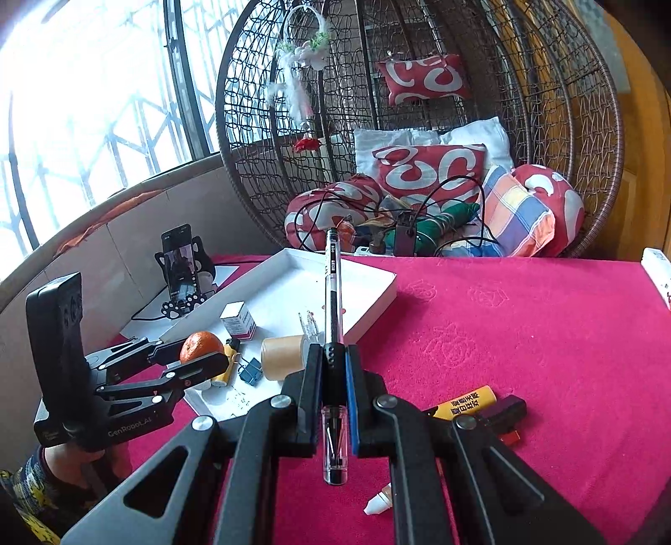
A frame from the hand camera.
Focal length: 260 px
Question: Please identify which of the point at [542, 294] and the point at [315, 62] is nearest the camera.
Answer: point at [542, 294]

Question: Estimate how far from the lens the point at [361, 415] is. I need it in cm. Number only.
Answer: 7.0

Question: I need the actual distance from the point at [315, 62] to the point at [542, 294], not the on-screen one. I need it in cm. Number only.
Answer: 74.6

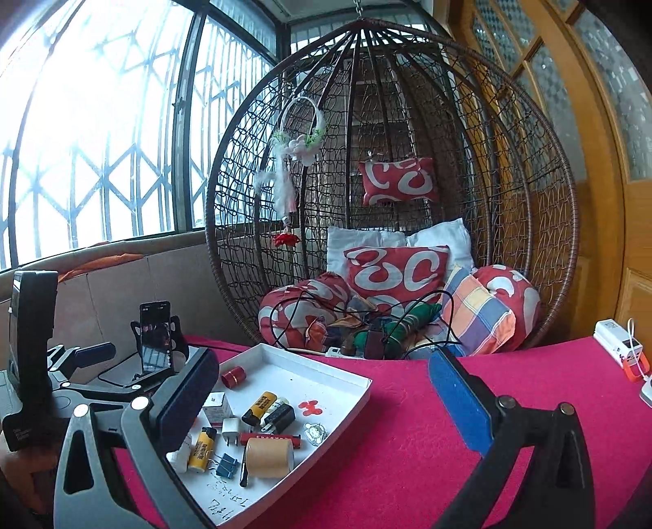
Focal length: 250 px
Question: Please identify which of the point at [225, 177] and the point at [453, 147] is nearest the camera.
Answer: point at [225, 177]

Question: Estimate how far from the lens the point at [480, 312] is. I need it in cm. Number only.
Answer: 46.6

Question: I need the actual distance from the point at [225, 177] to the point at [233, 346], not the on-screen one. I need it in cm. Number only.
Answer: 46.5

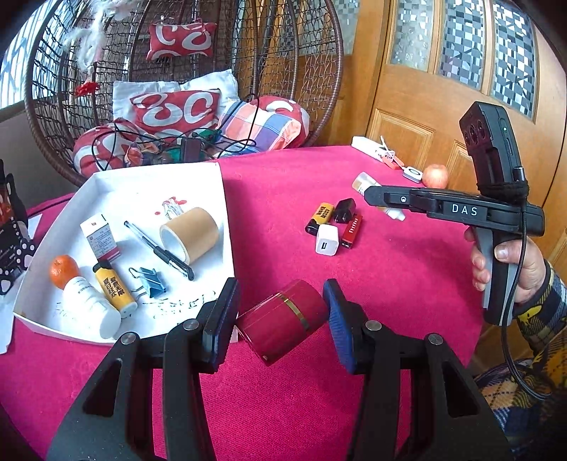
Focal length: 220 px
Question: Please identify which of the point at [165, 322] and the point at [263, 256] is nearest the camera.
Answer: point at [165, 322]

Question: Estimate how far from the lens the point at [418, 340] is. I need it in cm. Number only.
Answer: 6.9

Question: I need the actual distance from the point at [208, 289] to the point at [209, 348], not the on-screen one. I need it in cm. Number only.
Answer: 14.5

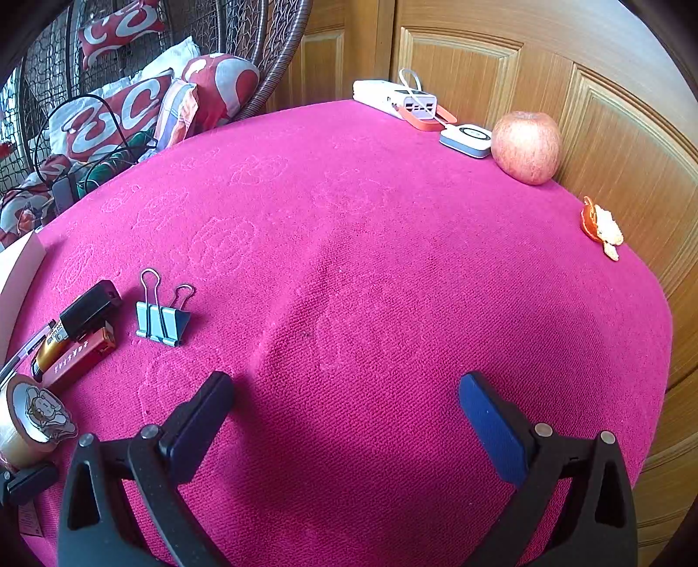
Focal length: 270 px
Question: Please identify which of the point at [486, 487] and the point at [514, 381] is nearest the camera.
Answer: point at [486, 487]

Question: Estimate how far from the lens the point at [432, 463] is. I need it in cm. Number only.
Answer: 9.1

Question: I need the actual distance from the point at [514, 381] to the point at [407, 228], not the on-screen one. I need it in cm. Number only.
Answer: 11.6

